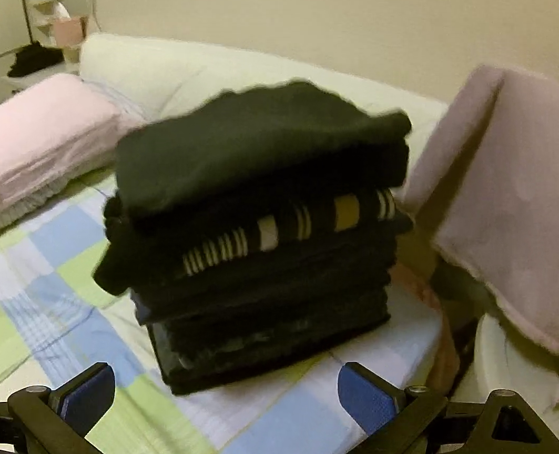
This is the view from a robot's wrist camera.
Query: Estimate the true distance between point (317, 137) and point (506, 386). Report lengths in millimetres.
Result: 457 mm
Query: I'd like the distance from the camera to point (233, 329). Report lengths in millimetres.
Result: 472 mm
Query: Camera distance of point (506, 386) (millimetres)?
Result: 484 mm
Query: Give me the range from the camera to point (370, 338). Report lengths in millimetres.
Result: 573 mm
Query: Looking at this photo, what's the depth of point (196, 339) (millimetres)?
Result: 464 mm
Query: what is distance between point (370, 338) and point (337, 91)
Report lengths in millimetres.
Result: 470 mm
